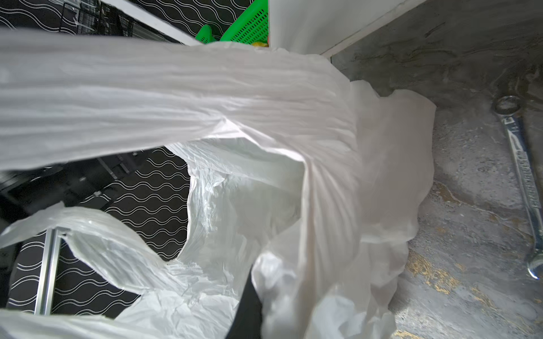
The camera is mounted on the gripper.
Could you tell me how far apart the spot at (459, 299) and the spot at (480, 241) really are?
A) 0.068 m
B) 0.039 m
A

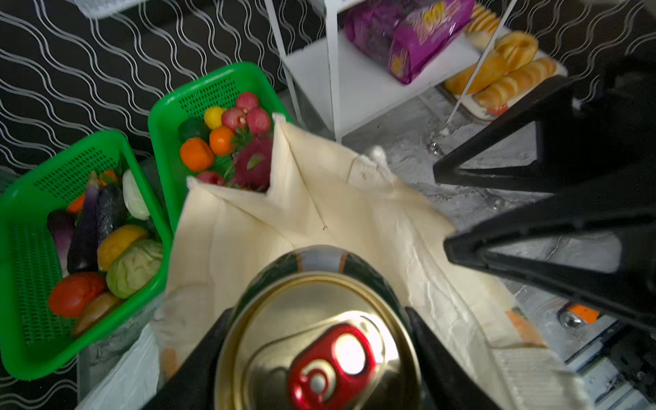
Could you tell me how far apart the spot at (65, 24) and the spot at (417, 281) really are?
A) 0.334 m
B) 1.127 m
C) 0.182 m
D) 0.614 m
D

